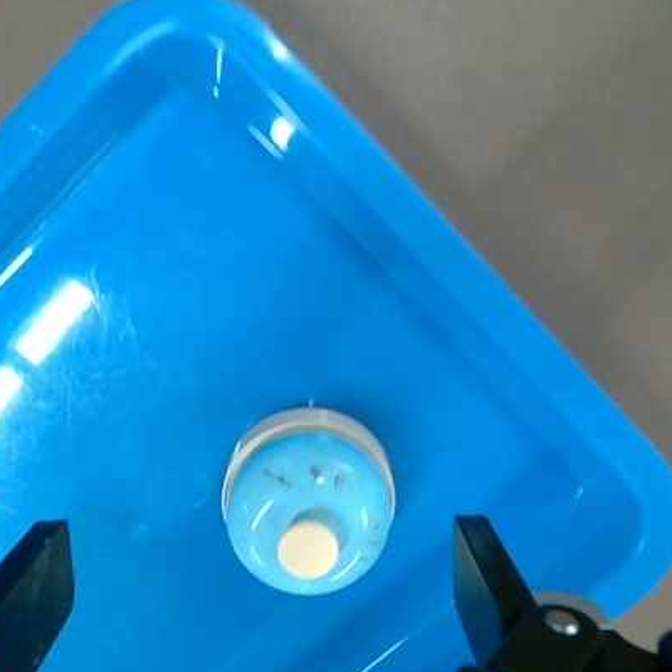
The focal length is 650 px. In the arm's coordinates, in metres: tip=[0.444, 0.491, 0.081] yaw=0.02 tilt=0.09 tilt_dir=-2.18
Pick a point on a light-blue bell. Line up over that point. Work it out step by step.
Light-blue bell: pixel (309, 501)
Going straight down, the gripper lands at: (281, 426)
Offset right in the image: about 0.011 m
Offset up in the image: about -0.018 m
Image right, in the arm's axes = (cos(yaw), sin(yaw)) = (cos(0.02), sin(0.02)) = (1.000, 0.020)
Image up, in the arm's axes = (-sin(yaw), cos(yaw)) = (-0.020, 1.000)
Move = offset right * image right + offset up * image up = 0.011 * (1.000, 0.020) + (-0.018) * (-0.020, 1.000) = (0.011, -0.018) m
Goal = tip + move = (0.444, 0.491) + (0.011, -0.018) = (0.455, 0.473) m
Distance to move = sqrt(0.011^2 + (-0.018)^2) = 0.021 m
Lined up before moving (within 0.02 m)? 0.021 >= 0.02, so no
